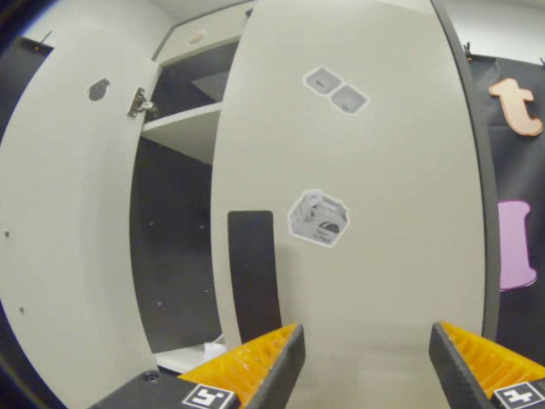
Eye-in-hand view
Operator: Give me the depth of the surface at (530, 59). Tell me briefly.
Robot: The surface at (530, 59) lies at roughly 623 millimeters from the camera.
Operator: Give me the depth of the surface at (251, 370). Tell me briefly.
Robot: The surface at (251, 370) lies at roughly 100 millimeters from the camera.
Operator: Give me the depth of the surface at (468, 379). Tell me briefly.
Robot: The surface at (468, 379) lies at roughly 63 millimeters from the camera.
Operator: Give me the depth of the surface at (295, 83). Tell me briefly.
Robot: The surface at (295, 83) lies at roughly 264 millimeters from the camera.
